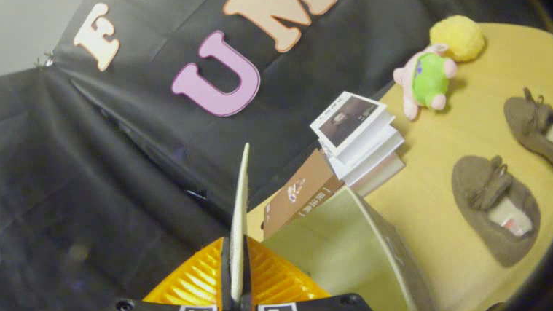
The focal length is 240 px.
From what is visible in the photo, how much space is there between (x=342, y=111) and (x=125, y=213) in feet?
2.579

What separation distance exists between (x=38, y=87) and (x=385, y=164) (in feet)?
4.471

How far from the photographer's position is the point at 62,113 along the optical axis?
0.684 metres

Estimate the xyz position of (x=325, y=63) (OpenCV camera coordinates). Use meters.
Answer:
(0.194, -0.390, 0.822)

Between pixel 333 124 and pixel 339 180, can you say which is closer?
pixel 339 180

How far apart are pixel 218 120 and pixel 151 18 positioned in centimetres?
59.5

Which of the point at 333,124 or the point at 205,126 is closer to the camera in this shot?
the point at 333,124

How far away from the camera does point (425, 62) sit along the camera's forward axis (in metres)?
0.449

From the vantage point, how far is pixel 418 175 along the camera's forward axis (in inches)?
16.53

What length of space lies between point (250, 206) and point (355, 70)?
788mm

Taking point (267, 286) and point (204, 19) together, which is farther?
point (204, 19)

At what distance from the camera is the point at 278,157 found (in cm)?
102.0

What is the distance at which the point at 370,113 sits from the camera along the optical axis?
521 mm

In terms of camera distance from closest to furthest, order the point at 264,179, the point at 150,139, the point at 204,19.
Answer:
1. the point at 204,19
2. the point at 150,139
3. the point at 264,179

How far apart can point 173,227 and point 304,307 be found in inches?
34.00

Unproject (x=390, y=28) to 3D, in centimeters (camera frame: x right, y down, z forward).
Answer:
(46.8, -54.1, 72.0)

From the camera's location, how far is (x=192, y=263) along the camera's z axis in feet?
0.323

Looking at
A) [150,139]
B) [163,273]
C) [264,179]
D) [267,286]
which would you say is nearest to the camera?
[267,286]

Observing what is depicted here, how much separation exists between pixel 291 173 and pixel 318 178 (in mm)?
465

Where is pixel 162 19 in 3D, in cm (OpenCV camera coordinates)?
(-43.8, -64.2, 74.1)

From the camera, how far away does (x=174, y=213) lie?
32.46 inches

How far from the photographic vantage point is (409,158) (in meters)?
0.475

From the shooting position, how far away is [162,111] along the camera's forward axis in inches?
36.20
